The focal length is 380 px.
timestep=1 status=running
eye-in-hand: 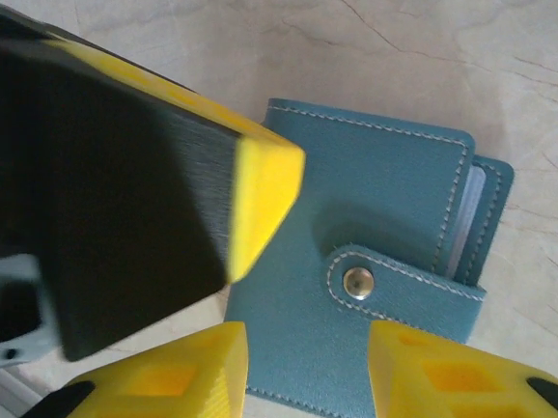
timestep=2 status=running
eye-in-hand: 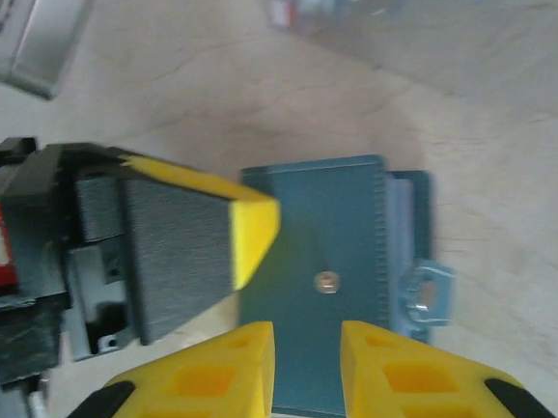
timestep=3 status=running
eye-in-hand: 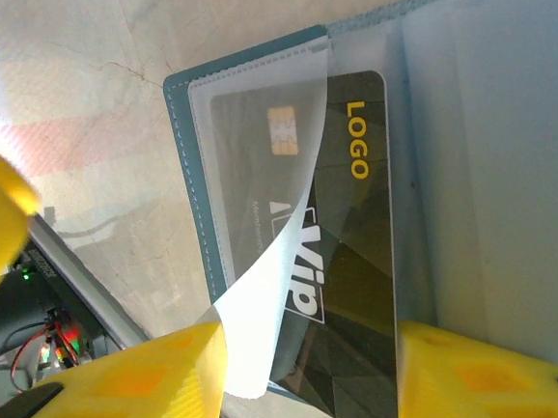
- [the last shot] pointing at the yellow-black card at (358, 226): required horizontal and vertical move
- Jog 1.1 centimetres to the right and 3.3 centimetres up.
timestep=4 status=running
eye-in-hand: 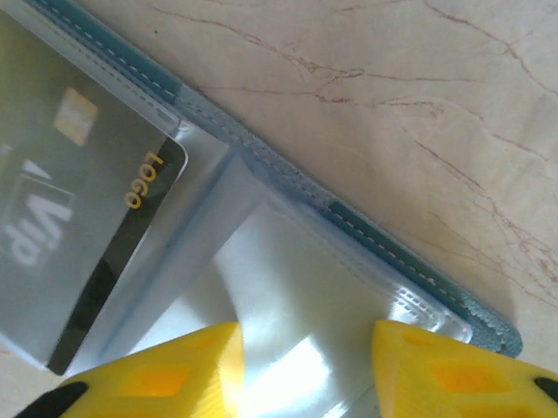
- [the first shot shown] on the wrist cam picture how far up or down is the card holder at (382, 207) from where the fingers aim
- Move 1.8 centimetres up.
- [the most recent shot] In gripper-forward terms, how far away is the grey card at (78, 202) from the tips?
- The grey card at (78, 202): 1.4 centimetres.
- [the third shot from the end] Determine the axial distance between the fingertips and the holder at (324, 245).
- 6.5 centimetres from the fingertips.
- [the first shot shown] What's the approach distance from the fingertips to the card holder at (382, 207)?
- Around 3.7 centimetres to go.
